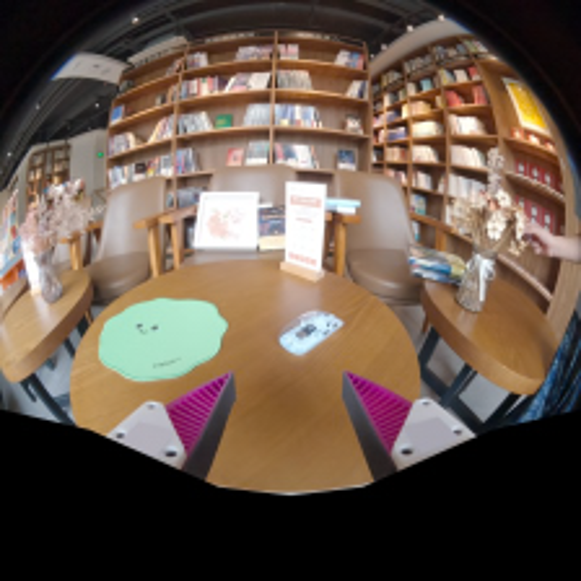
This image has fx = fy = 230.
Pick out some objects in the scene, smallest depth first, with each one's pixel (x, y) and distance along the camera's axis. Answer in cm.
green mouse pad: [159, 338]; 31.9 cm
glass vase: [478, 273]; 38.0 cm
white table sign: [304, 203]; 47.7 cm
brown leather chair: [123, 260]; 89.3 cm
framed picture: [224, 219]; 100.6 cm
book: [271, 219]; 102.2 cm
brown leather chair: [268, 180]; 106.8 cm
brown leather chair: [377, 245]; 113.7 cm
book: [224, 120]; 160.6 cm
book: [351, 123]; 161.9 cm
book: [258, 151]; 167.4 cm
book: [346, 159]; 184.3 cm
book: [234, 154]; 186.0 cm

